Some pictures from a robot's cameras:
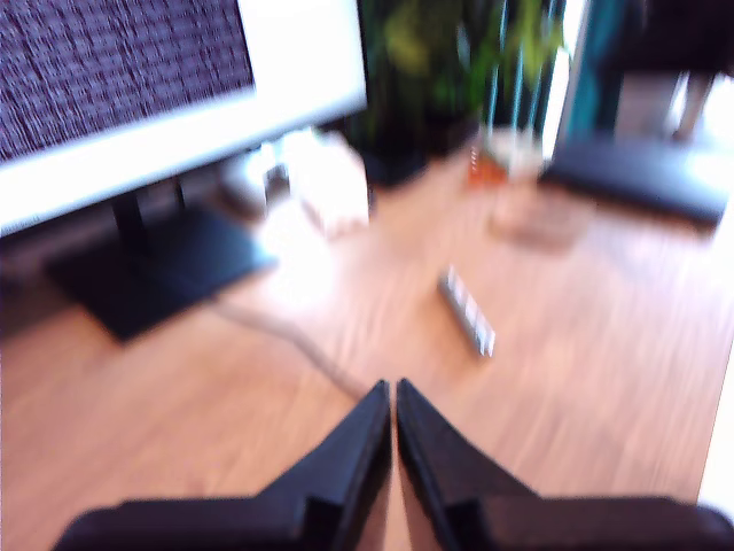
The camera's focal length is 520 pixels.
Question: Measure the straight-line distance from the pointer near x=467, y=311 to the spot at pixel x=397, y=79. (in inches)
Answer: 13.5 inches

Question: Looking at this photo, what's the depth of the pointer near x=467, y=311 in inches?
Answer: 18.5 inches

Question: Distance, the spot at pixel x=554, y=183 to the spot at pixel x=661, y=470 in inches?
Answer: 16.4 inches

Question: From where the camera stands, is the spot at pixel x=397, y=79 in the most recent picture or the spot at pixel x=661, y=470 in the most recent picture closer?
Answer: the spot at pixel x=661, y=470 in the most recent picture

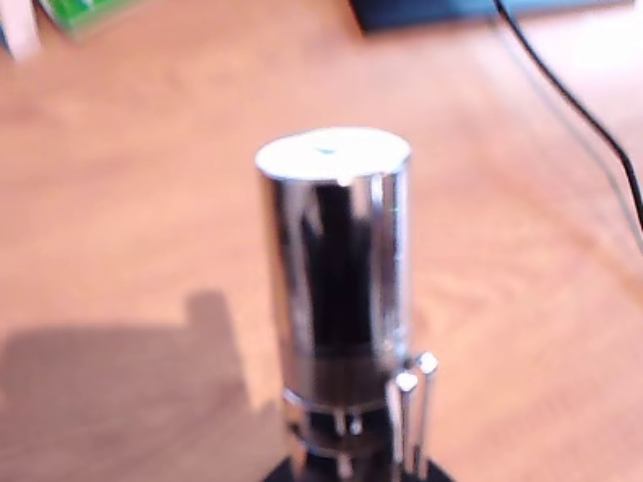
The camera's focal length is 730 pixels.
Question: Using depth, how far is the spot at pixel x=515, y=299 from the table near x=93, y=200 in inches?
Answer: 7.9 inches

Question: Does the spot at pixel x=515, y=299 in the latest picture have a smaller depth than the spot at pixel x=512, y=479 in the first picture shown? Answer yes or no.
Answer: no

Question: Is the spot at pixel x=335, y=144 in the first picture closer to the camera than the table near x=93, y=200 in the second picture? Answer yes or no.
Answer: no

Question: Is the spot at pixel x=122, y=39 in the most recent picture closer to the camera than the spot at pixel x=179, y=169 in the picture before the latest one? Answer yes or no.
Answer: yes

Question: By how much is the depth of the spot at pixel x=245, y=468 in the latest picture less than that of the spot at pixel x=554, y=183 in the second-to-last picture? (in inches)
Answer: 15.3 inches

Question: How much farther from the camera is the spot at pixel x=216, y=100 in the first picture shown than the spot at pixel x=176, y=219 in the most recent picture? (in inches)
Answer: 5.4 inches

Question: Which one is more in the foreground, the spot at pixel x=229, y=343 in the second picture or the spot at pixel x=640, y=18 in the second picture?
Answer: the spot at pixel x=229, y=343 in the second picture

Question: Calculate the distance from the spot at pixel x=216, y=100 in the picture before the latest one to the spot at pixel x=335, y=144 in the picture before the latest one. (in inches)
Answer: 8.8 inches

